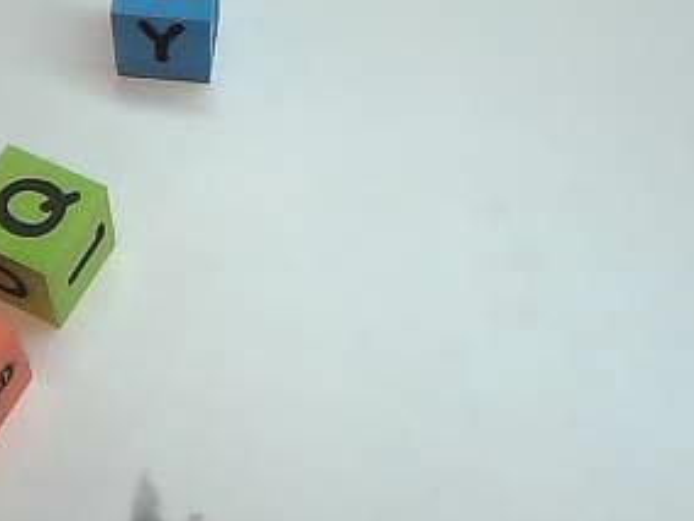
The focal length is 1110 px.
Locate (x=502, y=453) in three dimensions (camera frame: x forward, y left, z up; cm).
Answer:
(49.5, -6.6, -8.2)

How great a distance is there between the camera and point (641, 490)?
49.3cm

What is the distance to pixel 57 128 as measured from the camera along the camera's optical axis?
55.6cm

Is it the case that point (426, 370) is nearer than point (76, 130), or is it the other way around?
point (426, 370)

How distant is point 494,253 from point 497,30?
14.4 centimetres

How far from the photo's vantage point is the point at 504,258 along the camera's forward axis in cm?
54.3

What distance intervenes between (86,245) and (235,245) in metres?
0.075

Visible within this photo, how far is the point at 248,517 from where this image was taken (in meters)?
0.470

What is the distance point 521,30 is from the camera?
2.022 ft

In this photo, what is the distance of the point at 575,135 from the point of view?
0.583 meters

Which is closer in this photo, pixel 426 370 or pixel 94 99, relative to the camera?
pixel 426 370

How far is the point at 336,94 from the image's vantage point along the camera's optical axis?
0.582m

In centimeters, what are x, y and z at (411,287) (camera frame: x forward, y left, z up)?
(53.0, -3.0, -1.2)

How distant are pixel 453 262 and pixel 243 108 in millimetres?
136

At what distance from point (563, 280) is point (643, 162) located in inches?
3.38

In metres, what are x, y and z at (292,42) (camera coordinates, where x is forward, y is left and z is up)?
(0.598, 0.030, 0.119)

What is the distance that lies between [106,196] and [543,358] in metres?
0.210

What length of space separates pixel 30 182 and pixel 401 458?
200 millimetres

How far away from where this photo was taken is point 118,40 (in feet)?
1.813

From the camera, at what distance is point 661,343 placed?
529 millimetres
